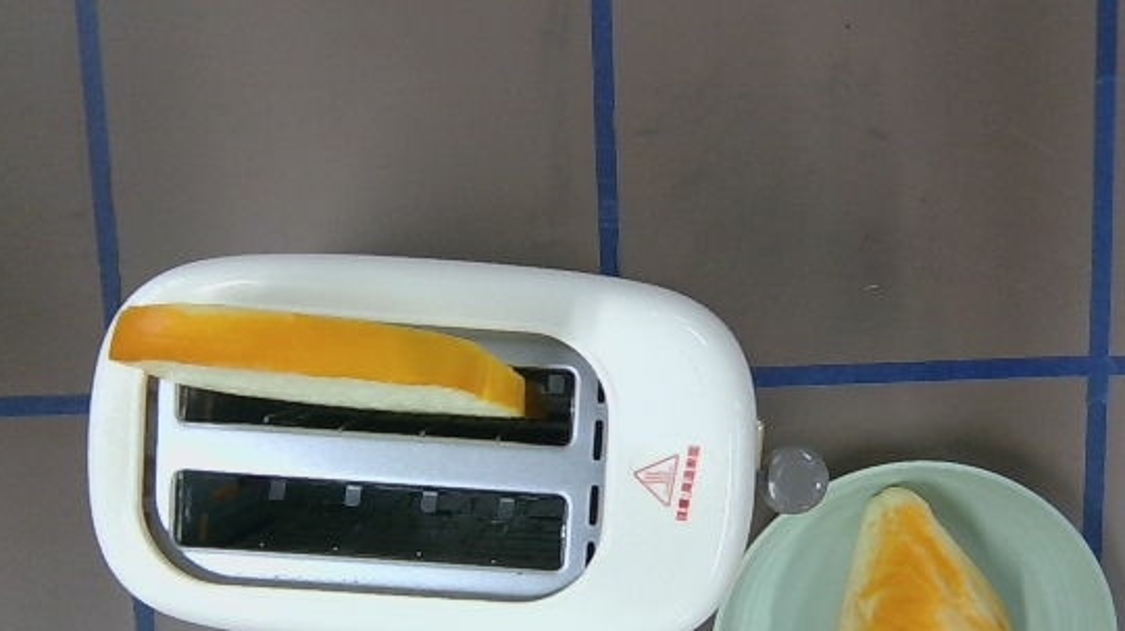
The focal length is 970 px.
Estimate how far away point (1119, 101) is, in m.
0.46
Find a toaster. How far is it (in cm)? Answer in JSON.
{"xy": [580, 525], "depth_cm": 32.2}
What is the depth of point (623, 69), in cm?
46.1
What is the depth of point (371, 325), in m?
0.24
